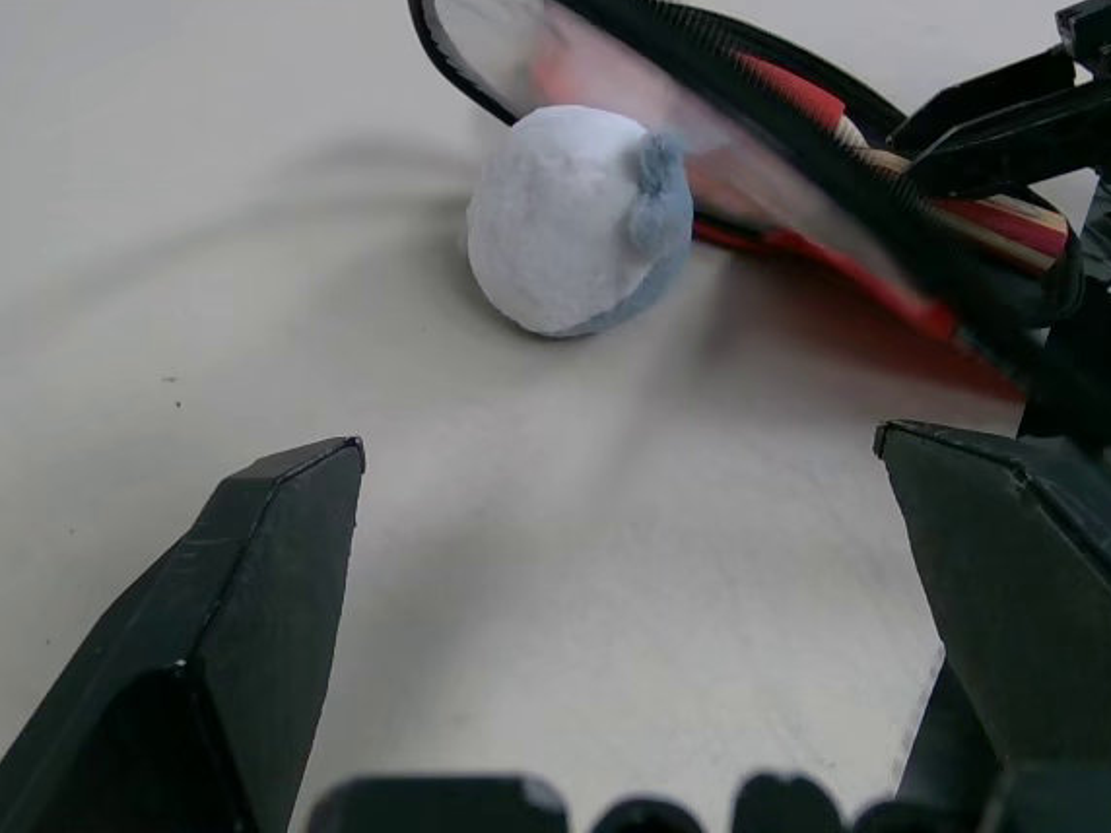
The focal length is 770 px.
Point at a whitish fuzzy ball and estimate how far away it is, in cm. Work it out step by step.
Pixel: (568, 218)
Edge pixels: (578, 105), (578, 336)
Size in pixels = 336 − 105 = 231 px
Real size ≈ 6.3 cm
Depth = focal length × real size / size in pixels = 770 × 6.3 / 231 = 21.0 cm
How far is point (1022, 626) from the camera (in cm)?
7.2
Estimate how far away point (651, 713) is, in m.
0.169
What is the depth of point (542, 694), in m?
0.167
